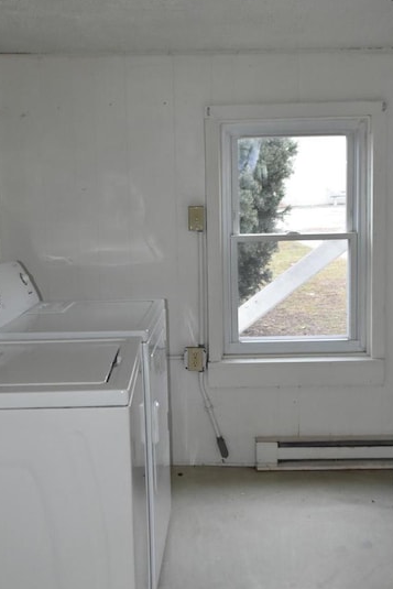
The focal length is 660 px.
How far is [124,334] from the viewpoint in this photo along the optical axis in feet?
7.01

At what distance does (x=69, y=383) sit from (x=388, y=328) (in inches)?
78.6

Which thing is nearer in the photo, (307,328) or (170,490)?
(170,490)

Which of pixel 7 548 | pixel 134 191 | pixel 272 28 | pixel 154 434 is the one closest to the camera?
pixel 7 548

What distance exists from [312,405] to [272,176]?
114 cm

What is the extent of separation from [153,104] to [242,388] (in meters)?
1.42

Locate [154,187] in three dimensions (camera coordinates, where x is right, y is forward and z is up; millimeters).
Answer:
(-200, 3113, 508)

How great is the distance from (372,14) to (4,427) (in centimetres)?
198

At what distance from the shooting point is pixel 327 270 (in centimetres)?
327

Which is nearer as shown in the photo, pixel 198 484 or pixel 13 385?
pixel 13 385

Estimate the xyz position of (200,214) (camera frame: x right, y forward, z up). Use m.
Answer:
(0.02, 3.10, 0.38)

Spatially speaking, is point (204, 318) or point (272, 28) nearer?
point (272, 28)

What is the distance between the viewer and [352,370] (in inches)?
126

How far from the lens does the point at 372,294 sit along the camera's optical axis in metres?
3.18

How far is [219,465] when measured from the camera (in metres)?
3.32

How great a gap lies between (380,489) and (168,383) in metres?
1.08

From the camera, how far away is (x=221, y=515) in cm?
286

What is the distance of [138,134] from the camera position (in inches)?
121

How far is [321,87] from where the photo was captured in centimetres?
307

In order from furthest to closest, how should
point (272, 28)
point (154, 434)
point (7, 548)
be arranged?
1. point (272, 28)
2. point (154, 434)
3. point (7, 548)

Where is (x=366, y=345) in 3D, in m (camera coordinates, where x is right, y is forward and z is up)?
(0.82, 3.26, -0.24)

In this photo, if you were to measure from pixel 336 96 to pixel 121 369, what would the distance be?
1.92 meters

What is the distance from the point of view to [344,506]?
115 inches
